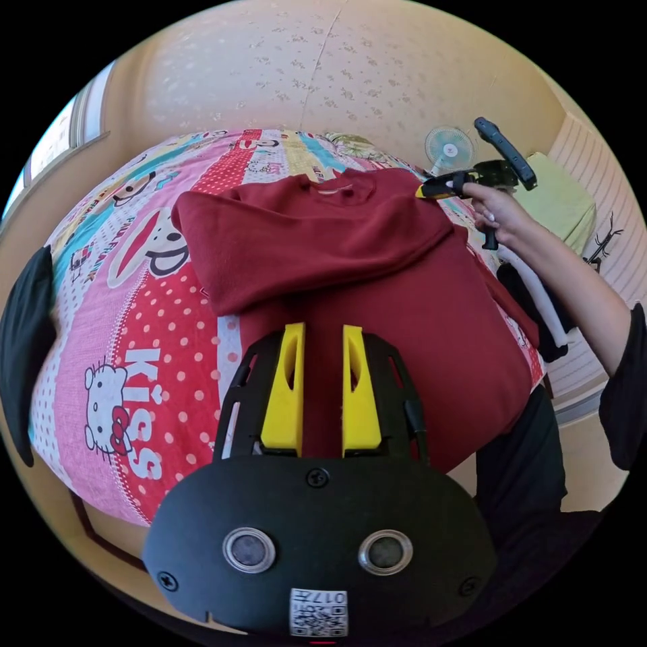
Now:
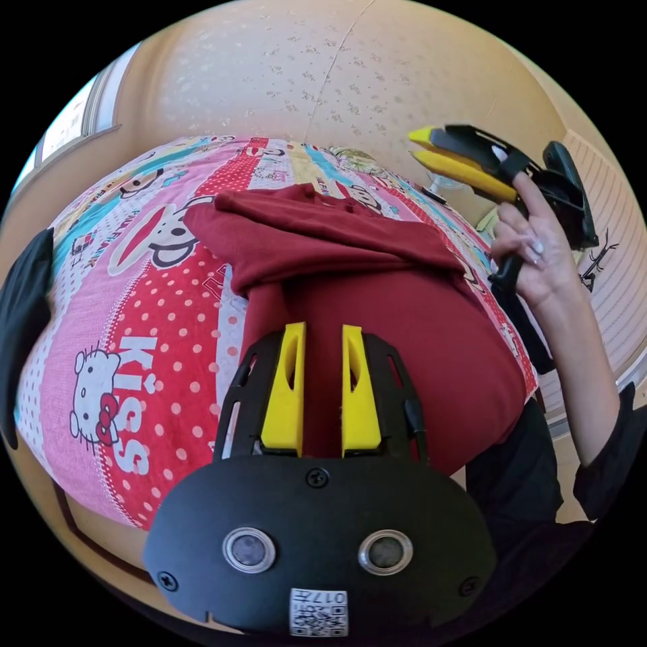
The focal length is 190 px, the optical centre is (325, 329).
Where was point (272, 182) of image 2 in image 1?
[266, 175]
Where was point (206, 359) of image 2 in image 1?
[208, 367]
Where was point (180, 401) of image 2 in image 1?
[186, 409]
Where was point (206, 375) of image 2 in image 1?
[209, 382]
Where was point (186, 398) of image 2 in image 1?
[191, 406]
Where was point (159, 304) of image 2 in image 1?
[159, 315]
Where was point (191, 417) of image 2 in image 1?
[198, 424]
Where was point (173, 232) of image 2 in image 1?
[169, 237]
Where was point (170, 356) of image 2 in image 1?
[173, 366]
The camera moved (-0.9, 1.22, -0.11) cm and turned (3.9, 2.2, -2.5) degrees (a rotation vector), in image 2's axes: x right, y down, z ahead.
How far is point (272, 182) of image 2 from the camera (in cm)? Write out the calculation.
Same point in image 1: (266, 175)
Lens distortion: too large to triangulate
Estimated depth ≈ 38.6 cm
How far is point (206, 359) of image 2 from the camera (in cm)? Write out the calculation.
Same point in image 1: (208, 367)
Lens distortion: too large to triangulate
Estimated depth ≈ 13.2 cm
